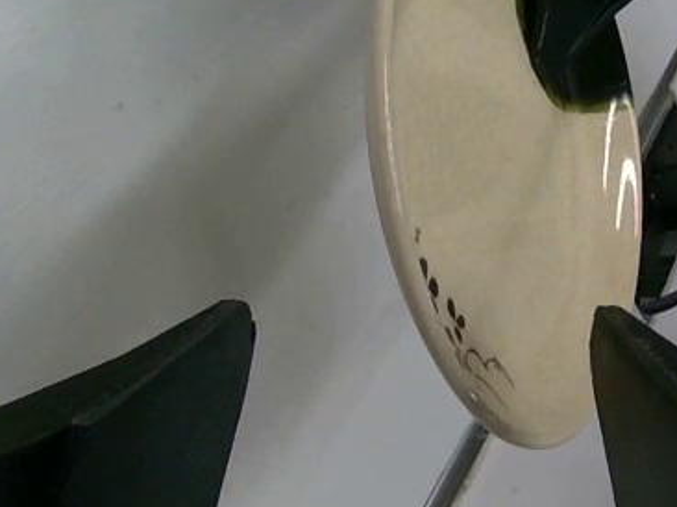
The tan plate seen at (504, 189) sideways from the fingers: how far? 2.1 centimetres to the right
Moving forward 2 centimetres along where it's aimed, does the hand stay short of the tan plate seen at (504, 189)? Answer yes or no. yes
